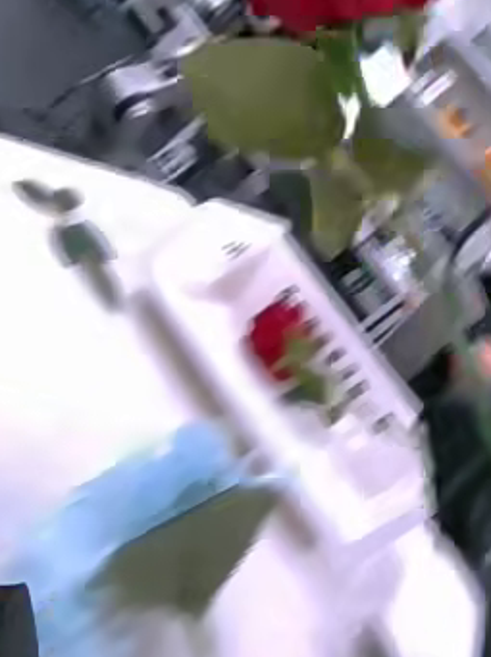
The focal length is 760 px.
<question>Work out how far the point at (208,505) is from the camera's viewpoint.
A) 38 cm
B) 17 cm
C) 25 cm
D) 56 cm</question>
<answer>A</answer>
<question>As seen in the photo, which lies farther from the camera: the point at (253,222) or the point at (101,332)?
A) the point at (253,222)
B) the point at (101,332)</question>
<answer>A</answer>
<question>the point at (68,286) further from lens than the point at (153,586)
A) Yes
B) No</question>
<answer>A</answer>
